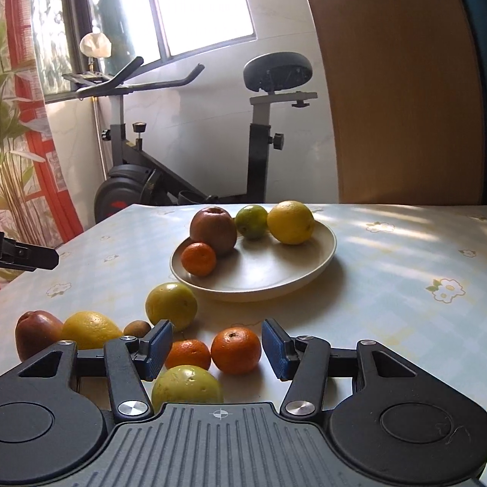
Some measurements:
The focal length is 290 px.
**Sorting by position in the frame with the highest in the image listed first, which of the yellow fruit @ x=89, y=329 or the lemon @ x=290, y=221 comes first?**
The lemon

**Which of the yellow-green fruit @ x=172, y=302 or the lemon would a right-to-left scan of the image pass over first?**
The lemon

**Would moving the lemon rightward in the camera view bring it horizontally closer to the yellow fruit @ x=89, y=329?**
No

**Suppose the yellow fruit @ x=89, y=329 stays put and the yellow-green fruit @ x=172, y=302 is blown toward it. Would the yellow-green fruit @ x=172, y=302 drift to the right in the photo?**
No

